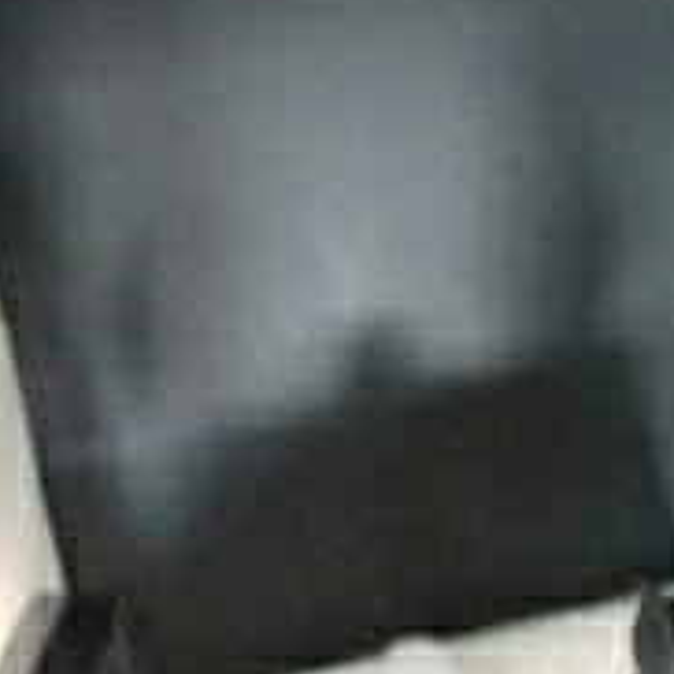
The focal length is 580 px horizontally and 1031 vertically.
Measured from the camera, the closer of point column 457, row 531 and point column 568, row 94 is point column 568, row 94.
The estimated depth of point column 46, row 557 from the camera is 3.9 inches.
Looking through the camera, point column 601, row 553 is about 4.3 inches away.
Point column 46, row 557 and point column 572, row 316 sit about 3.5 inches from each other.
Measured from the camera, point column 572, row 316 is 3.7 inches away.
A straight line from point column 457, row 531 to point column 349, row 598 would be 0.8 inches long.
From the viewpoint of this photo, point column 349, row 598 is 4.3 inches away.
